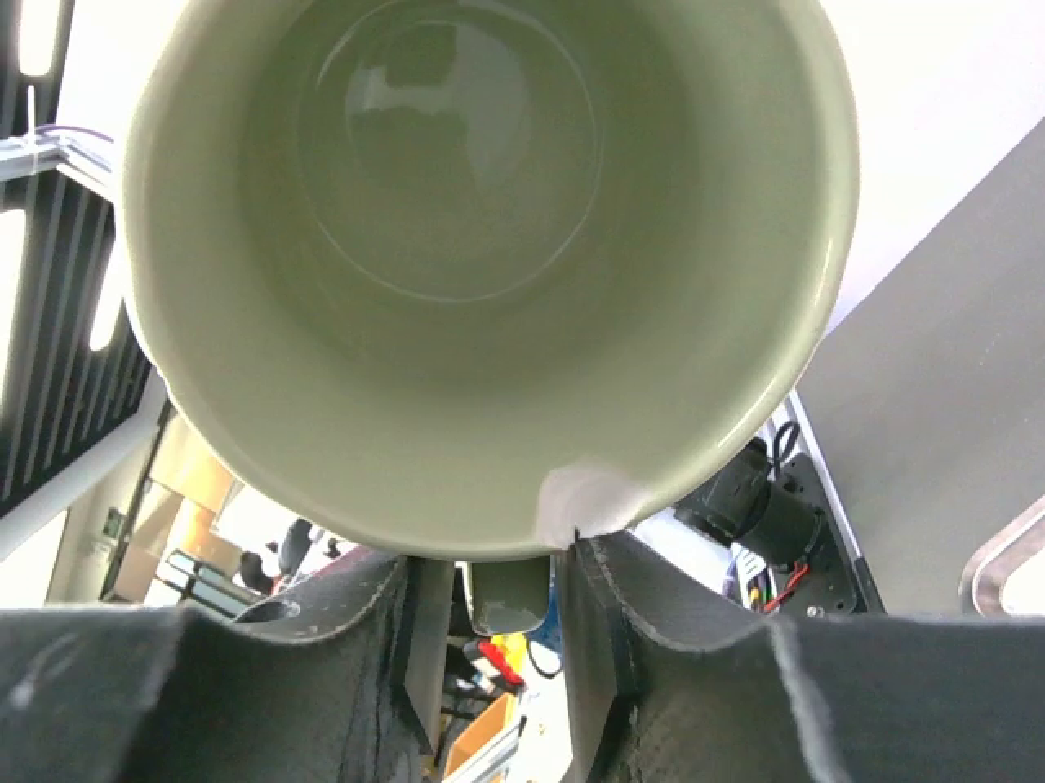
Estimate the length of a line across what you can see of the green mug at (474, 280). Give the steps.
Actual span ≈ 9.8 cm
Edge pixels: (131, 280), (838, 280)
Span in the image = 838 − 131 = 707 px
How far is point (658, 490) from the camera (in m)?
0.107
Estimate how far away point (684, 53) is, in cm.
10.7
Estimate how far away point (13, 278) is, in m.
2.780
